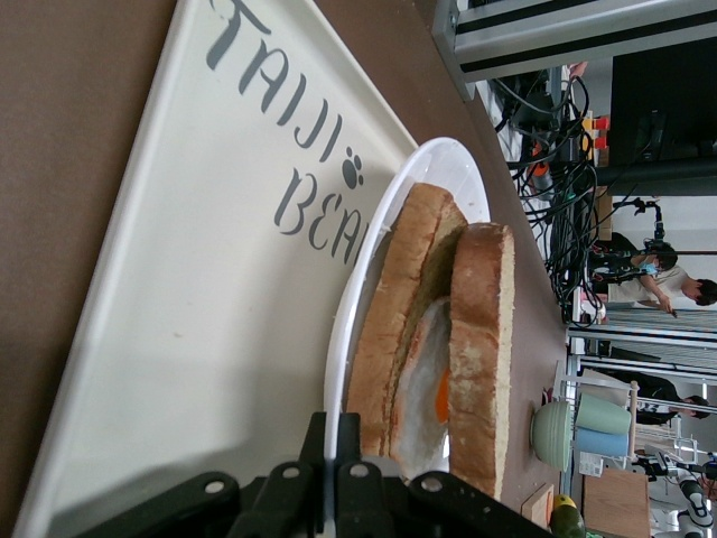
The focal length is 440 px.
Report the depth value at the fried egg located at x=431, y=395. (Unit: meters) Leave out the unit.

0.197

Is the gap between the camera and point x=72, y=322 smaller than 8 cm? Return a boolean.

False

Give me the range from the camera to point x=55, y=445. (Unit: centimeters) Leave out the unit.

9.8

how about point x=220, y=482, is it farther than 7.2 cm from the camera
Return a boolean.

True

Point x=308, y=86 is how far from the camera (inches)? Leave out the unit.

6.9

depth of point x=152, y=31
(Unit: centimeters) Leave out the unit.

11.9

